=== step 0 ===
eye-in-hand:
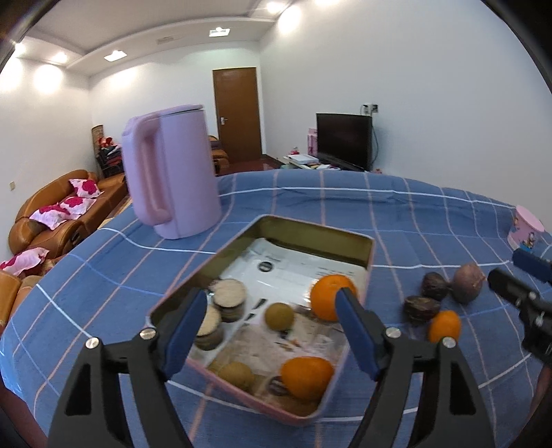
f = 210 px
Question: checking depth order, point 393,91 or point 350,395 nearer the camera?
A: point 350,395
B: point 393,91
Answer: A

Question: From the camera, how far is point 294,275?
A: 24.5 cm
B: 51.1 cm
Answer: A

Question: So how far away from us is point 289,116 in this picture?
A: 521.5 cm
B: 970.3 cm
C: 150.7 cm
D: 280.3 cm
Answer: D

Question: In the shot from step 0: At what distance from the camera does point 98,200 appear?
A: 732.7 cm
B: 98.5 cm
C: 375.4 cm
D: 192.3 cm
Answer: D

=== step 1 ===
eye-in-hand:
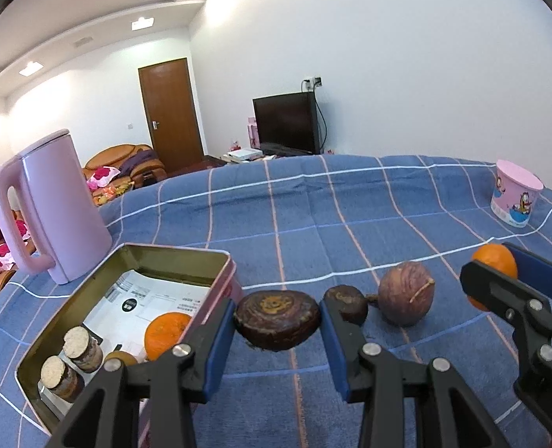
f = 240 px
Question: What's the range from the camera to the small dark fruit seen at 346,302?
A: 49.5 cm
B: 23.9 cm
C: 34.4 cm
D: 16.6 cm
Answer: D

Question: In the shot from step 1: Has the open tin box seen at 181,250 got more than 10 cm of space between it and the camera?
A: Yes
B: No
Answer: A

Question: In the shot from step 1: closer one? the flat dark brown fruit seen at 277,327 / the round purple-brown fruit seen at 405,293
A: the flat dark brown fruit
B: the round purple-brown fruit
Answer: A

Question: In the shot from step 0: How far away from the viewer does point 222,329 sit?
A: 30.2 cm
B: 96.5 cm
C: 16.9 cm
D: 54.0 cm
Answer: C

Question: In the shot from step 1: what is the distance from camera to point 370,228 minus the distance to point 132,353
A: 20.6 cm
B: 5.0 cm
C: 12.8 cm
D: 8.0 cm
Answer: C

